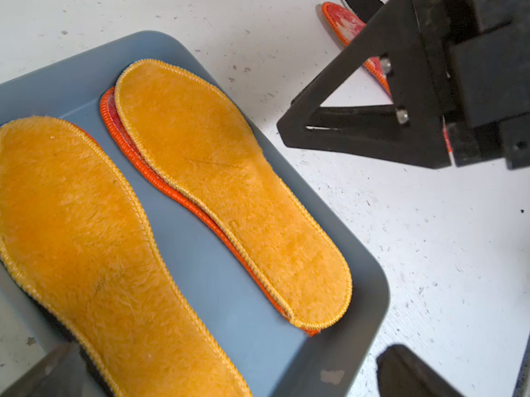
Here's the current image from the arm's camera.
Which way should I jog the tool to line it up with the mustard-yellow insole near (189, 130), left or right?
left
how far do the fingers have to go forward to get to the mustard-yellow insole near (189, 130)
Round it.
roughly 0.17 m
